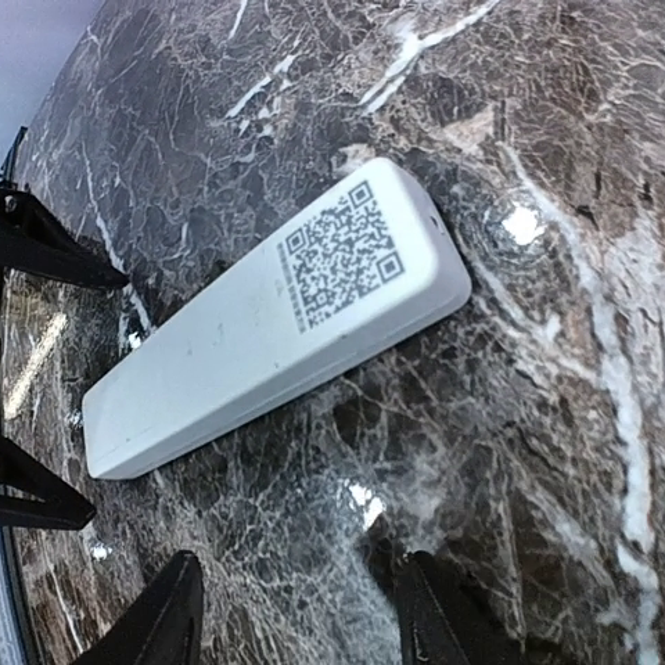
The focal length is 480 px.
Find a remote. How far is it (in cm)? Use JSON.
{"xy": [273, 326], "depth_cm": 11.1}
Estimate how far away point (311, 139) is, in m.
0.15
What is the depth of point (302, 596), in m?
0.12
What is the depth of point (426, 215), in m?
0.10
